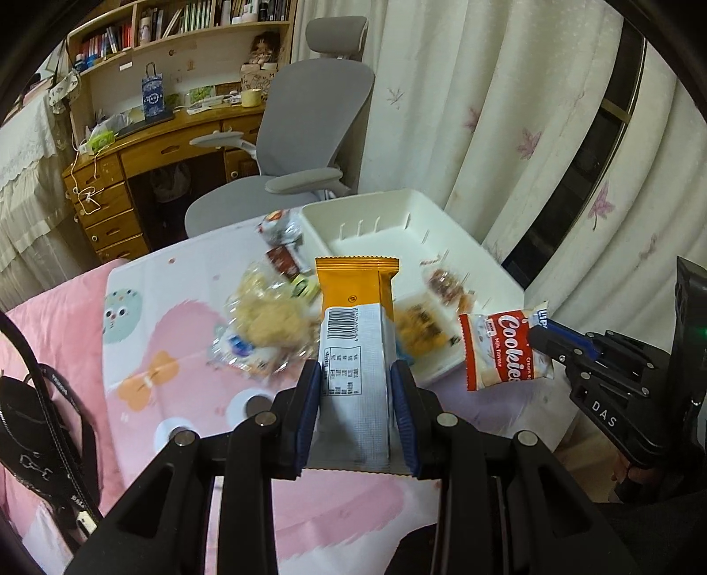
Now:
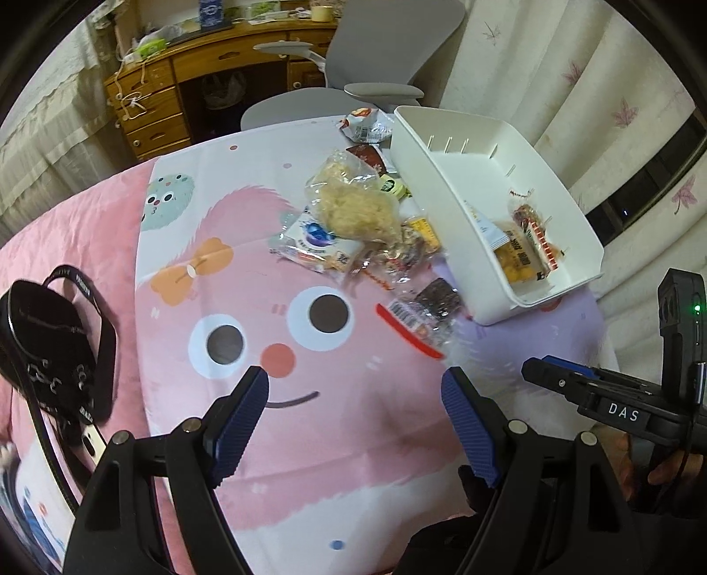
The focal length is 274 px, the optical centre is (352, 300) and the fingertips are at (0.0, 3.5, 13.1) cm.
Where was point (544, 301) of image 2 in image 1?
[459, 364]
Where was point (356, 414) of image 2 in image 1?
[296, 490]
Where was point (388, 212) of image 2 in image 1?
[295, 318]
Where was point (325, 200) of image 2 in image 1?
[240, 317]
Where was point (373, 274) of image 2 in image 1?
[292, 372]
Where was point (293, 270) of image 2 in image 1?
[227, 376]
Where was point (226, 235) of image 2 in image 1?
[172, 348]
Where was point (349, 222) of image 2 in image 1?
[262, 334]
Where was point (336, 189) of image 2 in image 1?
[250, 303]
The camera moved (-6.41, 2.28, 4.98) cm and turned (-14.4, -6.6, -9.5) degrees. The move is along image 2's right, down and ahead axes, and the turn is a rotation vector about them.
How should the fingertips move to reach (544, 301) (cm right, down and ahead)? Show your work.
In image 1: (459, 364)
Lens distortion: too large to triangulate
Depth ≈ 22.1 cm
Right of the camera ≈ 18.8 cm
Down from the camera ≈ 0.1 cm
From the fingertips = (right, down, depth) - fingertips = (18.8, 0.1, 22.1) - (0.0, 3.5, 13.1) = (18.8, -3.4, 9.0) cm
Between the fingers? no
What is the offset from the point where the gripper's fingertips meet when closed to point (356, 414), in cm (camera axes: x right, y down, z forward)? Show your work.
In image 1: (296, 490)
Lens distortion: too large to triangulate
Depth ≈ 24.6 cm
Right of the camera ≈ 0.4 cm
Down from the camera ≈ 10.9 cm
From the fingertips = (right, down, depth) - fingertips = (0.4, 10.9, 24.6) - (0.0, 3.5, 13.1) = (0.4, 7.4, 11.5) cm
Between the fingers? no
